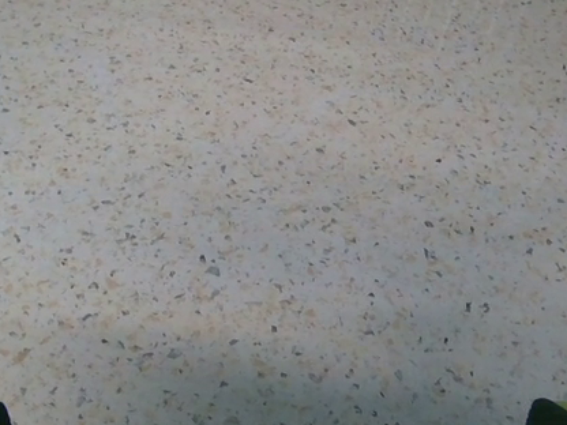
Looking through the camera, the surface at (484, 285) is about 20.4 centimetres away.
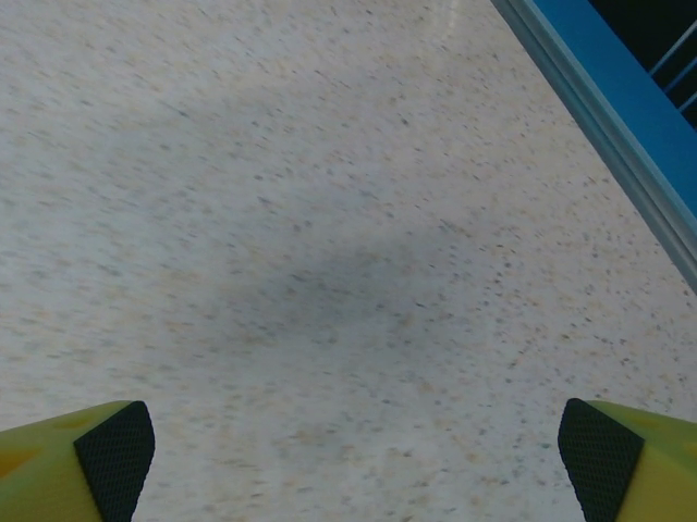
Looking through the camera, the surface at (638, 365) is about 21.6 centimetres away.
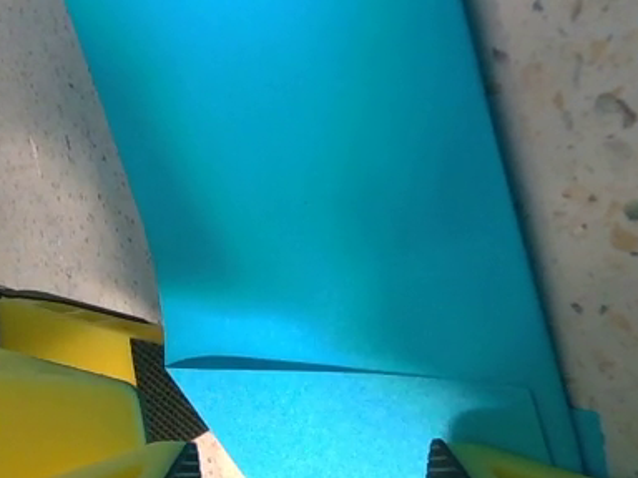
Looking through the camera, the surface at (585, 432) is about 7.9 centimetres away.
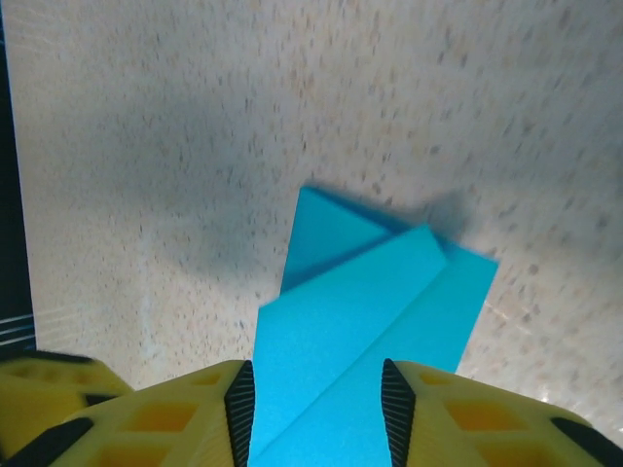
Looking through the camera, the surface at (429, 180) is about 14.2 centimetres away.
